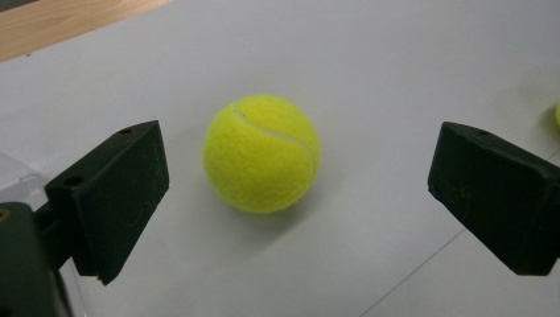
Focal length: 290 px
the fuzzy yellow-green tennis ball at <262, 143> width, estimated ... 2.4 in
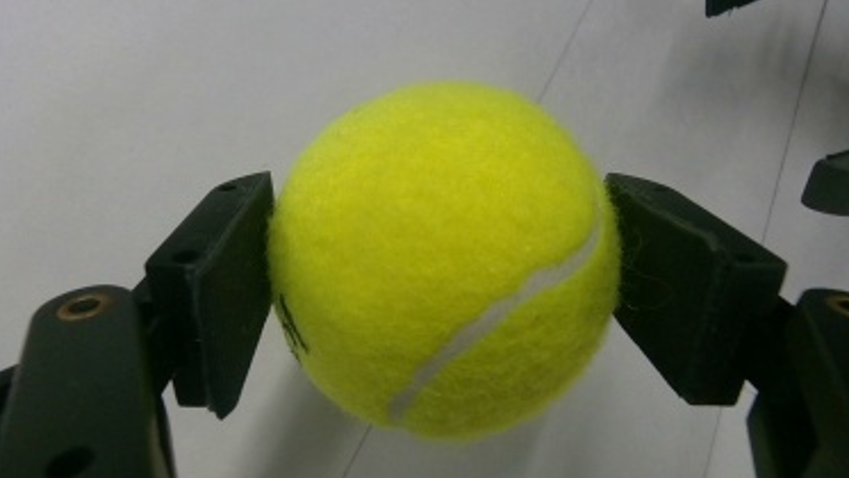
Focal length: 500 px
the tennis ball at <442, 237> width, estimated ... 2.5 in
